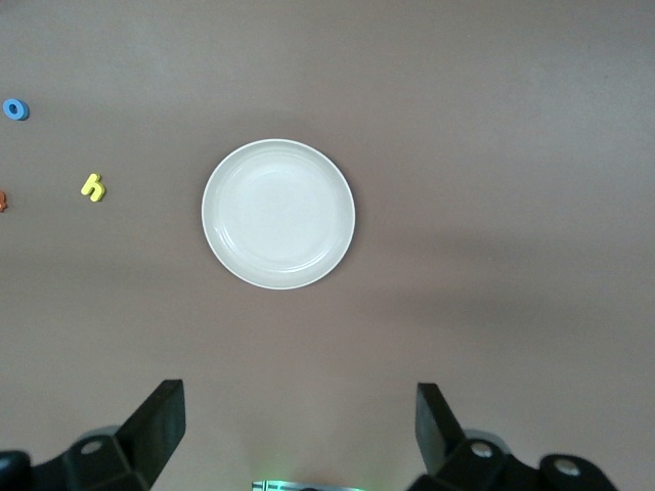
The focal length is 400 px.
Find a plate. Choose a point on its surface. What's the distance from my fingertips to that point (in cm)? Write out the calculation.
Where the fingertips would meet: at (303, 391), depth ≈ 16.4 cm
Plate: at (278, 204), depth ≈ 53.0 cm
Forward = object depth − fingertip depth = 53.0 − 16.4 = 36.6 cm
Right of the fingertips ≈ -5.7 cm
Down from the fingertips ≈ -11.7 cm
Distance = √(forward² + right² + down²) = √(36.6² + (-5.7)² + (-11.7)²) = 38.8 cm
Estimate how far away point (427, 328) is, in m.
0.58
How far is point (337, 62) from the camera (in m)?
0.49
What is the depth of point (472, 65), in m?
0.49
